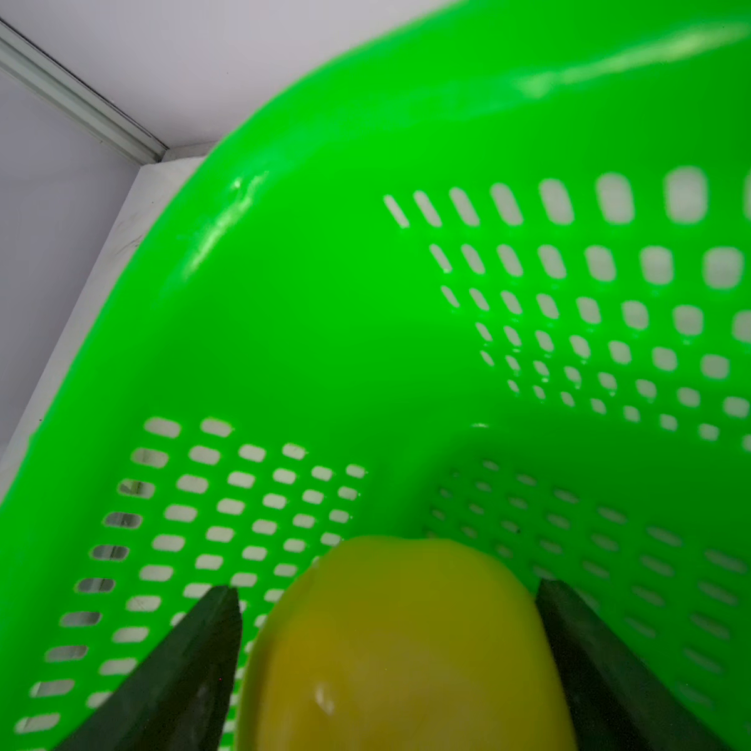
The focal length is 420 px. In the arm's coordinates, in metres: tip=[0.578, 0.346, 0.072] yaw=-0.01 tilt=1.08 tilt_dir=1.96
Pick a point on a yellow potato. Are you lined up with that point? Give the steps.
Yellow potato: pixel (407, 649)
Spot straight below the gripper: (377, 604)
Error right in the image ≈ 0.017 m
Error up in the image ≈ -0.006 m
Image right, in the arm's axes = (cos(yaw), sin(yaw)) = (cos(-0.01), sin(-0.01)) = (1.000, -0.010)
Image up, in the arm's axes = (-sin(yaw), cos(yaw)) = (0.010, 1.000)
Move = error right · image right + error up · image up = 0.017 · (1.000, -0.010) + (-0.006) · (0.010, 1.000) = (0.017, -0.006) m
New position = tip + move = (0.578, 0.346) + (0.017, -0.006) = (0.595, 0.340) m
Distance to move = √(0.017² + (-0.006)²) = 0.018 m
Lined up (within 0.02 m)? 0.018 < 0.02, so yes
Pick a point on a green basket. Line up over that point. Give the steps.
Green basket: pixel (308, 325)
Spot straight below the gripper: (377, 604)
Error right in the image ≈ -0.003 m
Error up in the image ≈ 0.057 m
Image right, in the arm's axes = (cos(yaw), sin(yaw)) = (cos(-0.01), sin(-0.01)) = (1.000, -0.010)
Image up, in the arm's axes = (-sin(yaw), cos(yaw)) = (0.010, 1.000)
Move = error right · image right + error up · image up = -0.003 · (1.000, -0.010) + 0.057 · (0.010, 1.000) = (-0.002, 0.057) m
New position = tip + move = (0.578, 0.346) + (-0.002, 0.057) = (0.576, 0.403) m
Distance to move = √((-0.002)² + 0.057²) = 0.057 m
Lined up already (within 0.02 m)? 0.057 ≥ 0.02, so no
